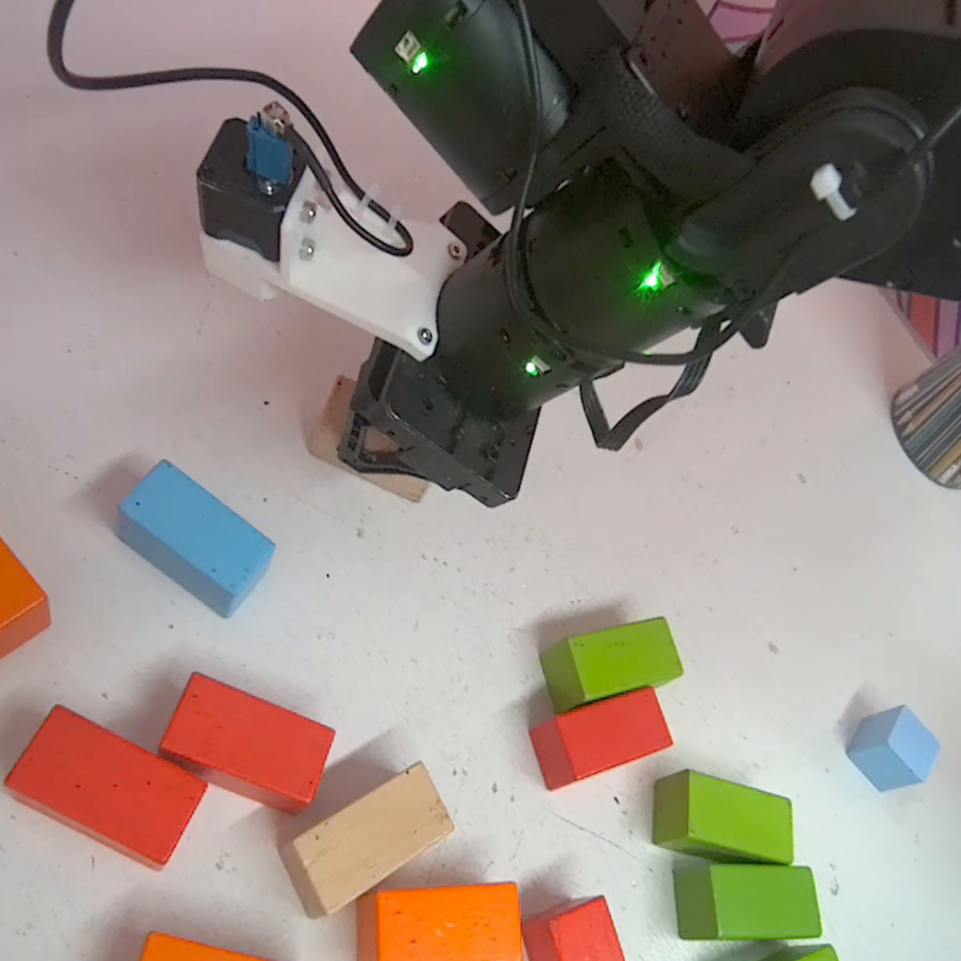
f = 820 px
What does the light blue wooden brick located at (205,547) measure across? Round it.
Approximately 4 cm.
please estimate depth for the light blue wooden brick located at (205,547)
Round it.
Approximately 34 cm.
